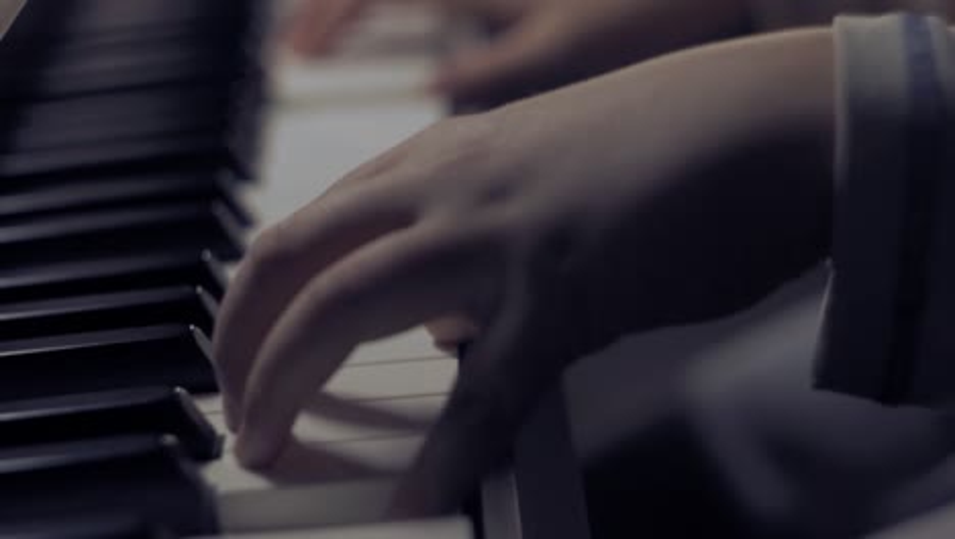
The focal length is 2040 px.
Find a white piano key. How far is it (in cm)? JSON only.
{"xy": [376, 382], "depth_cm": 38.2}
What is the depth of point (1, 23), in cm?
46.1
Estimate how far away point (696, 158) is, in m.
0.359
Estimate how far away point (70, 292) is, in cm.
40.8
